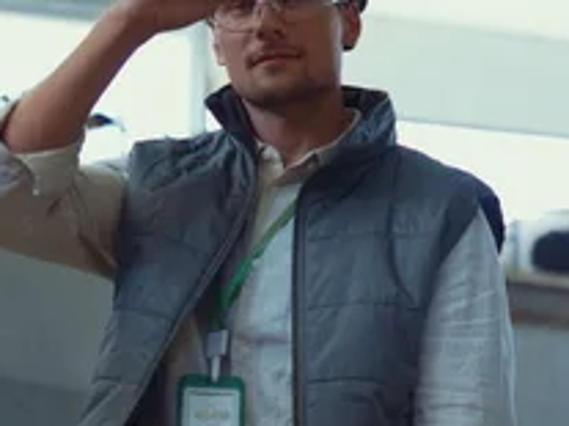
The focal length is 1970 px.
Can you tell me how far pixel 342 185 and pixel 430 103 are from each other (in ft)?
45.5

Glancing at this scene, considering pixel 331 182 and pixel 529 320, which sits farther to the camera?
pixel 529 320

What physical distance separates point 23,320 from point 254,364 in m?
5.28

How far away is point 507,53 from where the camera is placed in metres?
16.7

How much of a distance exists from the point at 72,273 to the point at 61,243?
5403 millimetres

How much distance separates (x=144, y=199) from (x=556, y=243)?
8.28 m

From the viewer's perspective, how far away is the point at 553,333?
32.9 feet

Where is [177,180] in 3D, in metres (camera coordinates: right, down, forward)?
(-0.14, -0.04, 2.54)

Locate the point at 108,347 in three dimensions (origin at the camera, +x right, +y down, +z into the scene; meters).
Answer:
(-0.21, 0.16, 2.43)

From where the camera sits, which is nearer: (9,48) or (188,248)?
(188,248)

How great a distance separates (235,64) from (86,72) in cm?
21

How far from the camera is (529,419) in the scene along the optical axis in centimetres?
983

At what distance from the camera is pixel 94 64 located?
7.78ft

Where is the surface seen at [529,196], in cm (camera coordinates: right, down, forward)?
(210, -14, 1689)

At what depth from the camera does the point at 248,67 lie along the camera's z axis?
2475 millimetres

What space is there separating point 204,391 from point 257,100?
1.24 ft

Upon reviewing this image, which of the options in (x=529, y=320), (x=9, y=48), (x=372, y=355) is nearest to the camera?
(x=372, y=355)

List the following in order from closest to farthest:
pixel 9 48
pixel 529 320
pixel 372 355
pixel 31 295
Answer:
pixel 372 355 < pixel 31 295 < pixel 529 320 < pixel 9 48

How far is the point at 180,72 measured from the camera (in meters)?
16.4

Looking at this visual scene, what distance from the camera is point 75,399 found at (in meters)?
7.72

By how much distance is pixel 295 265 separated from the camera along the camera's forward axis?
242cm

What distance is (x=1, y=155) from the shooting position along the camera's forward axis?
2411mm
